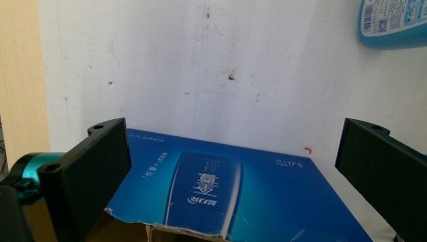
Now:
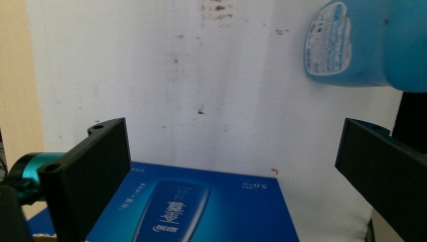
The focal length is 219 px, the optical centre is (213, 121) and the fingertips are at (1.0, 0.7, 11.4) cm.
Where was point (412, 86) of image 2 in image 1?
out of view
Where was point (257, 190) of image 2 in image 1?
[293, 168]
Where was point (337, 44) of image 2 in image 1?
out of view
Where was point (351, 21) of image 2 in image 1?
out of view
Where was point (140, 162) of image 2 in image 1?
[157, 133]
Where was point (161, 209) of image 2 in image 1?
[192, 180]
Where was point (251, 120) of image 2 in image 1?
[288, 90]
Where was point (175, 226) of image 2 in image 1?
[213, 199]
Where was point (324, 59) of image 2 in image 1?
[401, 10]
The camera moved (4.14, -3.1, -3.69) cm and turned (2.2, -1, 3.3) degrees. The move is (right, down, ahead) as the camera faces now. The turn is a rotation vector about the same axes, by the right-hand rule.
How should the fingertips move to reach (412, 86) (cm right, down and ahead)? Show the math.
In image 1: out of view, so can't triangulate
Depth ≈ 14.1 cm
Right of the camera = (x - centre x) * depth / focal length = (412 - 213) * 14.1 / 219 = 12.8 cm
Down from the camera = (y - centre y) * depth / focal length = (86 - 121) * 14.1 / 219 = -2.3 cm
From the fingertips = (right, down, depth) - fingertips = (12.8, -2.3, 14.1) - (1.0, 0.7, 11.4) = (11.8, -3.0, 2.7) cm
Between the fingers? no
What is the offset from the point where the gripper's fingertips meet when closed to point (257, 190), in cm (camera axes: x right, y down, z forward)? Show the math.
In image 1: (293, 168)
Lens distortion: small
Corrected for the turn = (293, 168) rotated by (-2.2, 1, -3.3) degrees = (301, 172)
Shift in x = 301 - 257 = 44 px
Pixels from centre = 301 - 213 = 88 px
Depth = (focal length * move right - pixels from centre * move ahead) / shift = (219 * 4.14 - 88 * (-3.69)) / 44 = (906.66 - (-324.72)) / 44 = 1231.38 / 44 = 28.0 cm
Right of the camera = (x - centre x) * depth / focal length = (257 - 213) * 28.0 / 219 = 5.6 cm
Down from the camera = (y - centre y) * depth / focal length = (190 - 121) * 28.0 / 219 = 8.8 cm
From the fingertips = (right, down, depth) - fingertips = (5.6, 8.8, 28.0) - (1.0, 0.7, 11.4) = (4.6, 8.1, 16.6) cm
Between the fingers? no
